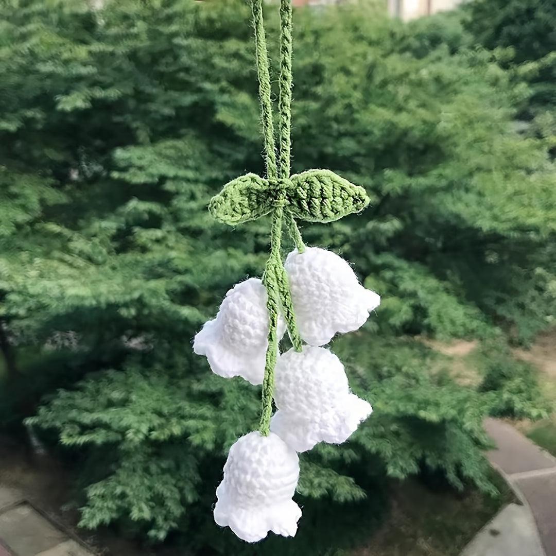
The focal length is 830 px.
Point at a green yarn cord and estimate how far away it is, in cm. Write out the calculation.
Location: (274, 318)
Endpoints: (265, 435), (279, 204)
Span in pixels = √((279 - 265)² + (435 - 204)²) = 231 px
Physical span ≈ 9.9 cm
Distance = focal length × physical span / span in pixels = 830 × 9.9 / 231 = 35.6 cm
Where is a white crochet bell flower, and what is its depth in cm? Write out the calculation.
Location: (258, 488)
Endpoints: (253, 542), (264, 436)
Span in pixels = √((264 - 253)² + (542 - 436)²) = 107 px
Physical span ≈ 4.8 cm
Distance = focal length × physical span / span in pixels = 830 × 4.8 / 107 = 37.2 cm
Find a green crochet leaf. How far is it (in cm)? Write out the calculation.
Location: (324, 196)
Endpoints: (287, 194), (368, 199)
Span in pixels = √((368 - 287)² + (199 - 194)²) = 81 px
Physical span ≈ 3.4 cm
Distance = focal length × physical span / span in pixels = 830 × 3.4 / 81 = 34.8 cm
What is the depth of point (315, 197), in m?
0.351
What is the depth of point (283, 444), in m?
0.379
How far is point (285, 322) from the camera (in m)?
0.372
